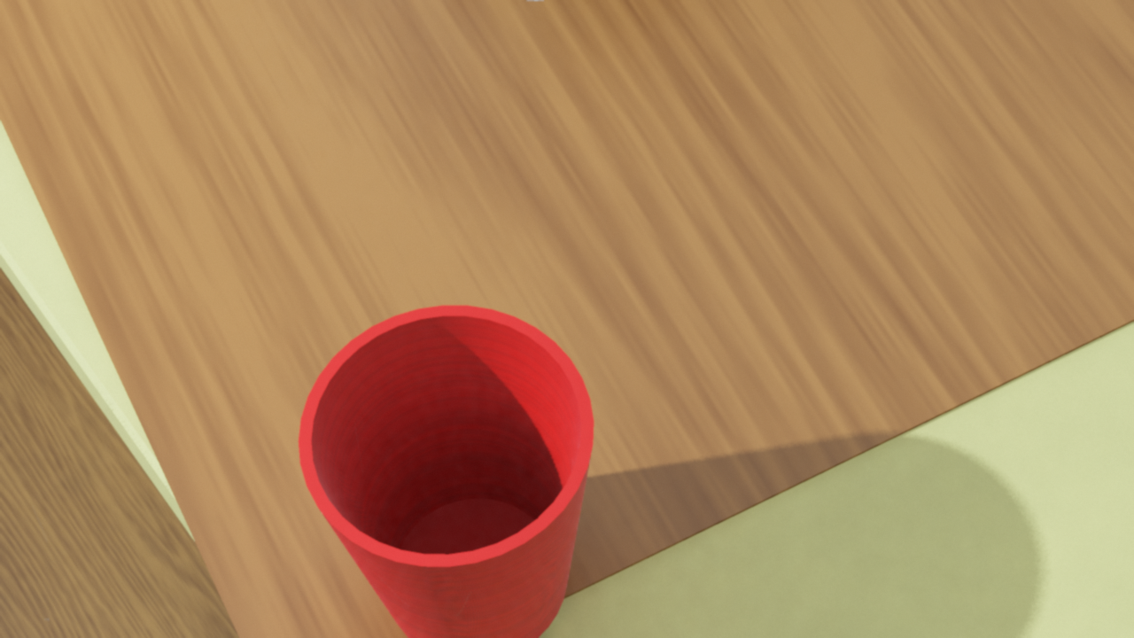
Q1. Give me the depth of the spot at (x=477, y=619). Use a full sentence.
A1. The camera's distance to the spot at (x=477, y=619) comes out to 53.4 centimetres.

Q2. What's the length of the vector from the spot at (x=541, y=526) to the cup at (x=453, y=468)? Reply in plain English.
A2. Straight-line distance, the spot at (x=541, y=526) to the cup at (x=453, y=468): 8.3 centimetres.

Q3. What distance separates the cup at (x=453, y=468) from the camera? Use a full sentence.
A3. From where the picture was taken, the cup at (x=453, y=468) is about 57.7 centimetres away.

Q4. distance camera the spot at (x=541, y=526)
Use a full sentence.
A4. In this image, the depth of the spot at (x=541, y=526) is roughly 49.8 centimetres.

Q5. Using depth, how far is the spot at (x=344, y=65) from the spot at (x=477, y=619)? Reply in plain English.
A5. Straight-line distance, the spot at (x=344, y=65) to the spot at (x=477, y=619): 20.8 centimetres.

Q6. Can you measure the spot at (x=523, y=285) to the spot at (x=669, y=132)? Use a full sentence.
A6. From the spot at (x=523, y=285) to the spot at (x=669, y=132) it is 6.7 centimetres.

Q7. Out of the spot at (x=669, y=132) and the spot at (x=528, y=391), which one is the farther away? Use a full sentence.
A7. Looking at the spot at (x=669, y=132) and the spot at (x=528, y=391), the one further back is the spot at (x=669, y=132).

